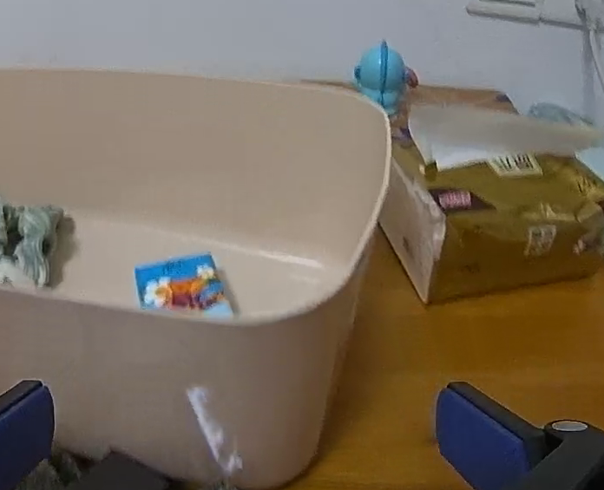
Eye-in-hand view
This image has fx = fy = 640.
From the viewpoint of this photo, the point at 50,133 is 40.2 cm away.
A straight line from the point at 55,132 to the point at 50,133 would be 0.3 cm long.
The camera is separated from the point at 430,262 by 37.1 cm.
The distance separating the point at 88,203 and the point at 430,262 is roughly 22.9 cm.
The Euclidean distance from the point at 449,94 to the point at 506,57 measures 8.3 cm.
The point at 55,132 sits 40.1 cm from the camera.
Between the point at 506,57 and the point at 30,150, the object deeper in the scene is the point at 506,57.
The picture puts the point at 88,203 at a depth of 42.5 cm.
